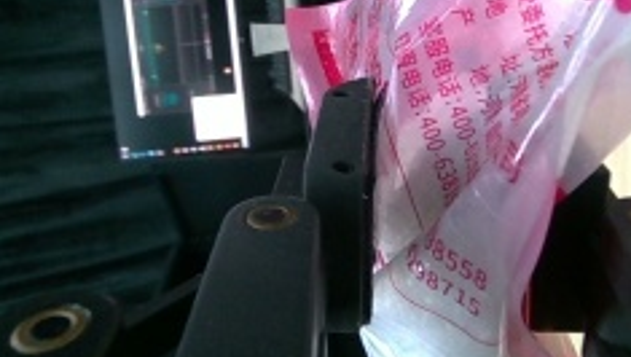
Prompt: Note to self: check how much farther the point at (205, 9) is from the camera than the point at (353, 288).
Response: 6.7 feet.

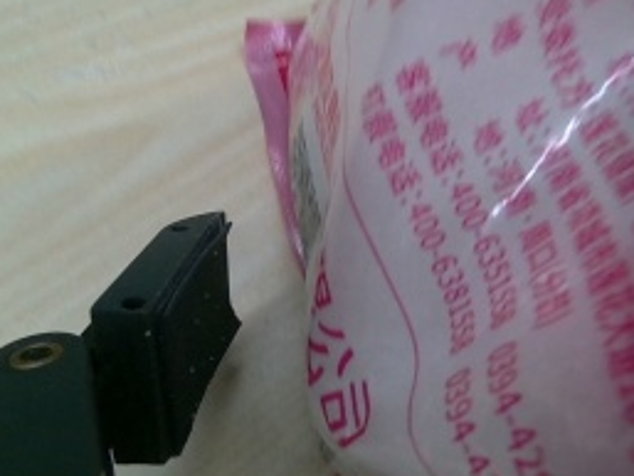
Prompt: Note to self: check how much farther the point at (114, 40) is from the camera than the point at (117, 329).
Response: 0.3 feet.

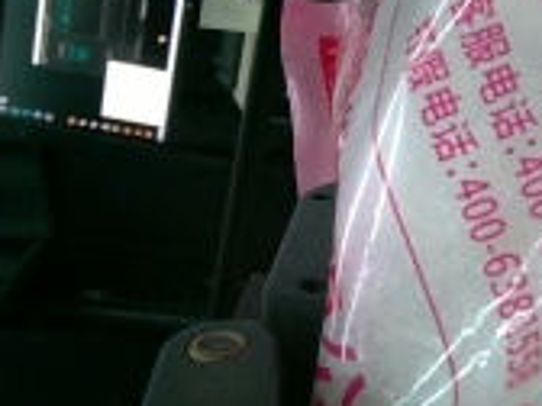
Prompt: Note to self: check how much farther the point at (50, 198) is from the camera than the point at (482, 346).
Response: 7.6 feet.

